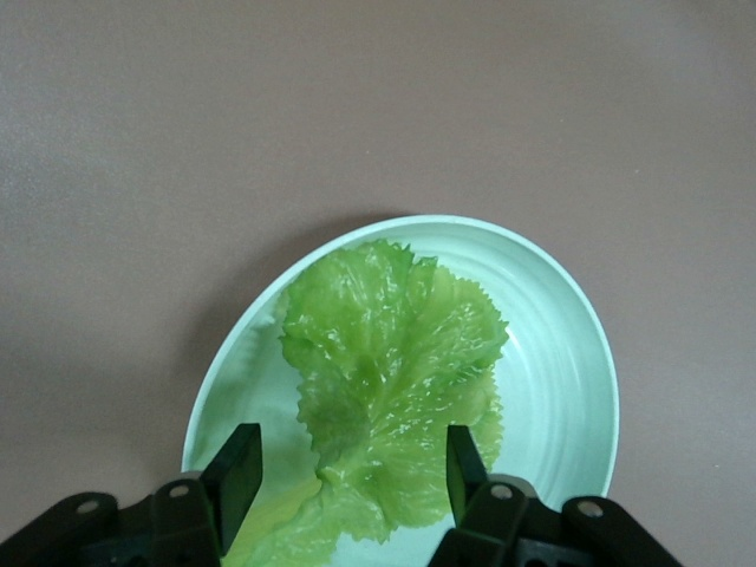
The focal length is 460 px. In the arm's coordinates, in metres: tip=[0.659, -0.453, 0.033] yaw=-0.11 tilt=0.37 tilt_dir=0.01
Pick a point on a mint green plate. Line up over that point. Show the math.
Mint green plate: at (555, 369)
Where the gripper would land: (346, 452)
Gap right in the image ≈ 0.112 m
Gap up in the image ≈ 0.018 m
Image right, in the arm's axes = (cos(yaw), sin(yaw)) = (cos(-0.11), sin(-0.11)) = (0.994, -0.110)
Image up, in the arm's axes = (-sin(yaw), cos(yaw)) = (0.110, 0.994)
Move = gap right × image right + gap up × image up = 0.112 × (0.994, -0.110) + 0.018 × (0.110, 0.994) = (0.113, 0.006) m
New position = tip + move = (0.659, -0.453) + (0.113, 0.006) = (0.772, -0.447) m
Distance to move = √(0.113² + 0.006²) = 0.113 m
Lined up to begin with (within 0.02 m)? 0.113 ≥ 0.02, so no
